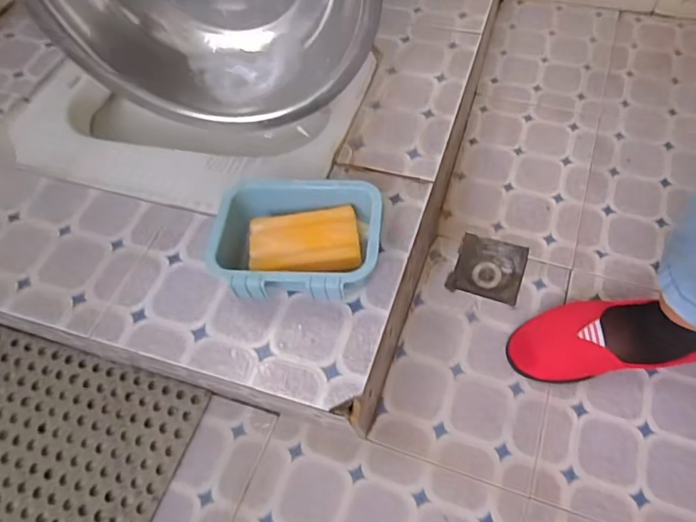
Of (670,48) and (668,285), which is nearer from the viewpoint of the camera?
(668,285)

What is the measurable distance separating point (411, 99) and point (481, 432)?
451mm

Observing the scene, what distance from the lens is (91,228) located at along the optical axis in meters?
0.61

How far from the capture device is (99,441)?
56.7 centimetres

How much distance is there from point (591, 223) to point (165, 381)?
0.61 m

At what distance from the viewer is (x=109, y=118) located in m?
0.80

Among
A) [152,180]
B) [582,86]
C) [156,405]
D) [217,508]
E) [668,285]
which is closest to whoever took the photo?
[668,285]

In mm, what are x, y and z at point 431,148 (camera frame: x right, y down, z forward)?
(111, -147, 600)

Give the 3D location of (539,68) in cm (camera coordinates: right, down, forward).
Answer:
(34.1, -34.1, 79.3)

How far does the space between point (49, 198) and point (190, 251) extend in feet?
0.71

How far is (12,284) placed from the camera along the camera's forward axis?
568 mm

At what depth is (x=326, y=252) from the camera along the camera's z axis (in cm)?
51.0

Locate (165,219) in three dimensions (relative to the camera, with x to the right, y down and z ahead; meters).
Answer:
(-0.218, -0.050, 0.598)

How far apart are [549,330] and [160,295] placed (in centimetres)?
45.2

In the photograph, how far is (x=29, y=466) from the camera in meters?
0.56

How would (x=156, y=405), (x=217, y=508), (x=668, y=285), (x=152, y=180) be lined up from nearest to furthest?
(x=668, y=285)
(x=217, y=508)
(x=156, y=405)
(x=152, y=180)

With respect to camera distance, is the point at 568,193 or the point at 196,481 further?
the point at 568,193

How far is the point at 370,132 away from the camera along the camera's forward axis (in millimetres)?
632

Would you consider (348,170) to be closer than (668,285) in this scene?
No

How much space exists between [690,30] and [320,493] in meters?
0.97

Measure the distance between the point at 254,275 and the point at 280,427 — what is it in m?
0.20

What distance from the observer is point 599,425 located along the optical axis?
0.51 meters

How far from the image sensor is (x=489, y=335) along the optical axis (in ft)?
1.91
